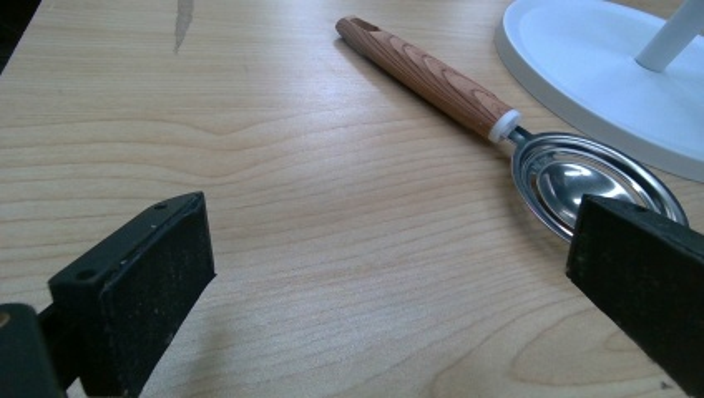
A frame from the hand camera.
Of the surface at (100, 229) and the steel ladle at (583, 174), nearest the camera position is the surface at (100, 229).
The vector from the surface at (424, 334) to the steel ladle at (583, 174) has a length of 11 cm.
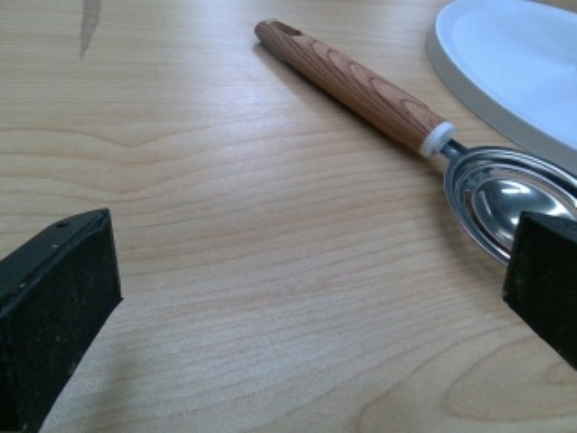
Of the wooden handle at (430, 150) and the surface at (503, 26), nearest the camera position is the wooden handle at (430, 150).
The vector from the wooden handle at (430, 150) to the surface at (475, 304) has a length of 7 cm.
